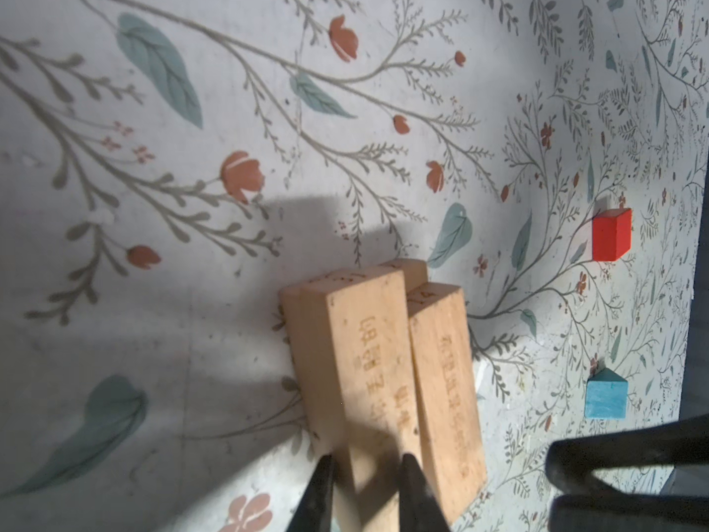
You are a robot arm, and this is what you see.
### If this photo were printed mirror-reversed across a two-page spread, which page would the red block at column 611, row 223 be on, left or right?
Options: right | left
left

### Would a gripper entering from the right border of the photo reach the teal cube at column 605, row 403 sooner than one entering from the left border?
Options: yes | no
yes

### When handing tools across in bottom-to-top image order, which of the red block at column 611, row 223 or the teal cube at column 605, row 403 passes over first?
Options: the teal cube | the red block
the teal cube

